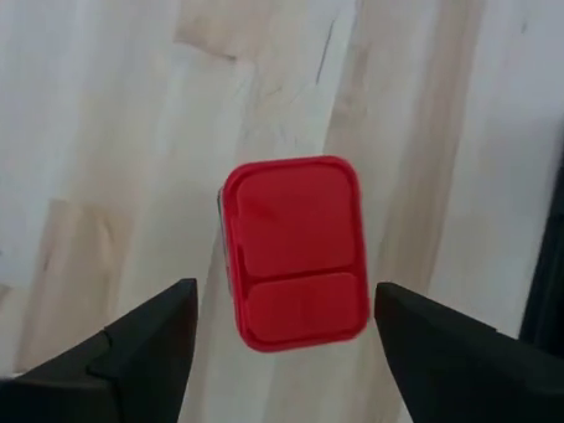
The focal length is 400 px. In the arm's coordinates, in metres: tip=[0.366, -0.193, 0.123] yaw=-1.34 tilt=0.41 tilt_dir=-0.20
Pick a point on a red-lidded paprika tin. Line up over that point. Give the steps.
Red-lidded paprika tin: pixel (294, 252)
Spot straight below the gripper: (267, 285)
Gap right in the image ≈ 0.009 m
Gap up in the image ≈ 0.011 m
Image right, in the arm's axes = (cos(yaw), sin(yaw)) = (cos(-1.34), sin(-1.34)) = (0.229, -0.973)
Image up, in the arm's axes = (-sin(yaw), cos(yaw)) = (0.973, 0.229)
Move = gap right × image right + gap up × image up = 0.009 × (0.229, -0.973) + 0.011 × (0.973, 0.229) = (0.013, -0.006) m
Target = tip + move = (0.366, -0.193) + (0.013, -0.006) = (0.379, -0.199) m
Distance to move = √(0.013² + (-0.006)²) = 0.014 m
Lined up before the move (within 0.02 m)? 0.014 < 0.02, so yes
